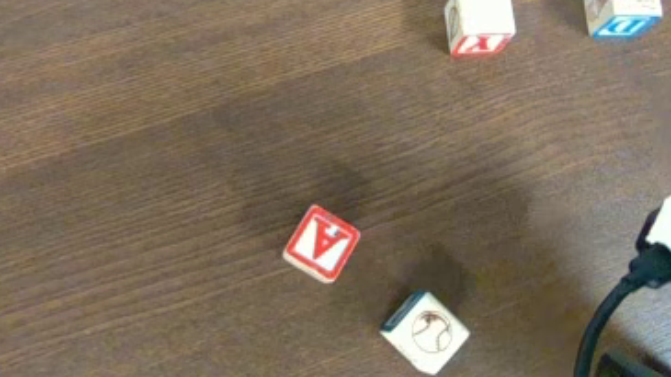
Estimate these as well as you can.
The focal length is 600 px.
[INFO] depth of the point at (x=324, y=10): 370 millimeters
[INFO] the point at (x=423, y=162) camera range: 358 millimeters
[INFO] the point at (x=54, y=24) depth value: 348 millimeters
